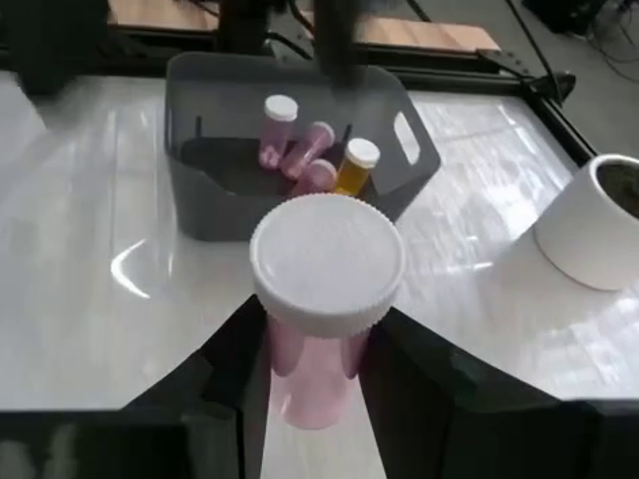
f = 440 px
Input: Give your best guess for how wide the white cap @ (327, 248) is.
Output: The white cap @ (327, 248): about 0.9 in.
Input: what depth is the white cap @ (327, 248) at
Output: It's 2.8 in away.
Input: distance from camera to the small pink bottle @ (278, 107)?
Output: 13.5 in, roughly.
